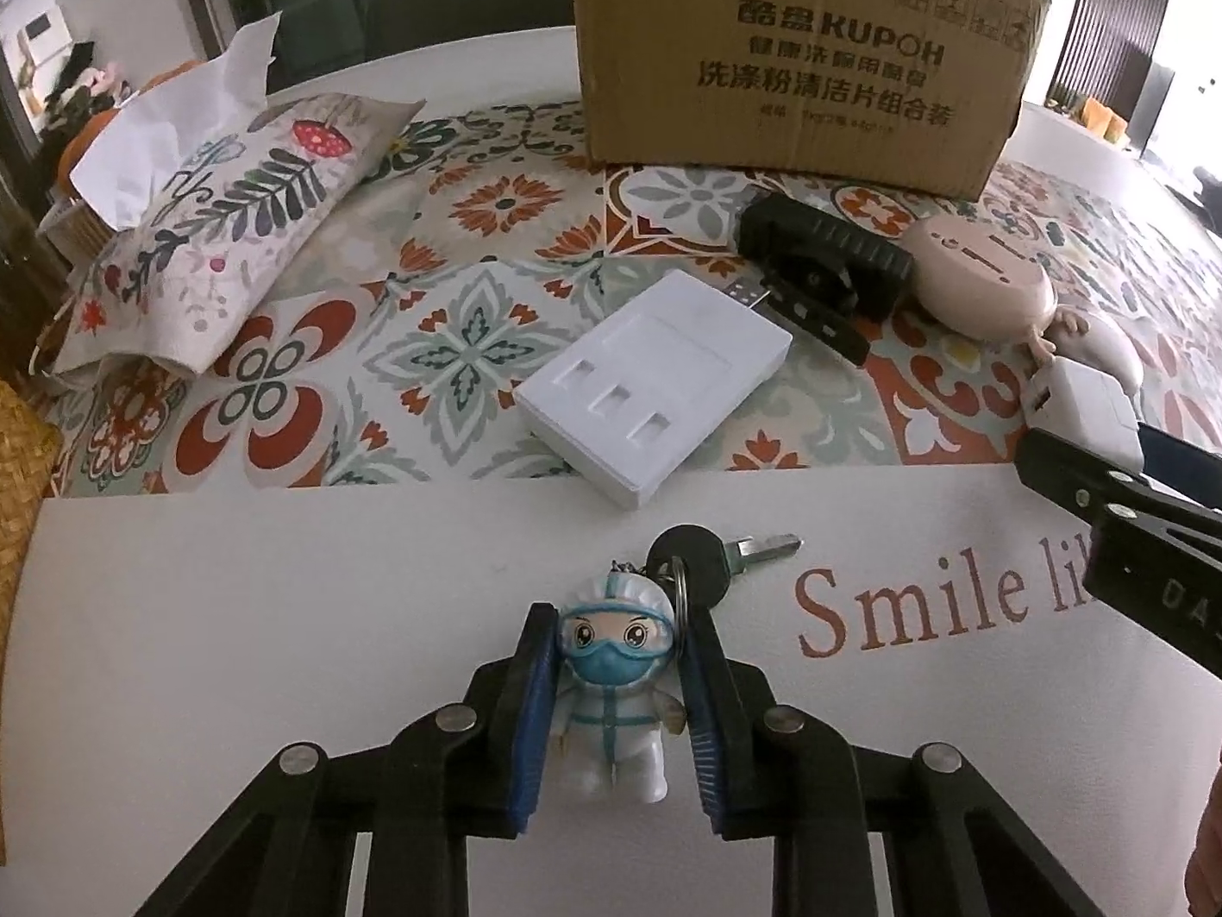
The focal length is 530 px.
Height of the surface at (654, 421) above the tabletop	16 mm
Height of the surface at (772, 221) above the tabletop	25 mm
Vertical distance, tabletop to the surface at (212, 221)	52 mm
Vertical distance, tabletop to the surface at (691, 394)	16 mm
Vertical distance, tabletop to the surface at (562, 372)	17 mm
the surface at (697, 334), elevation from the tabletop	16 mm
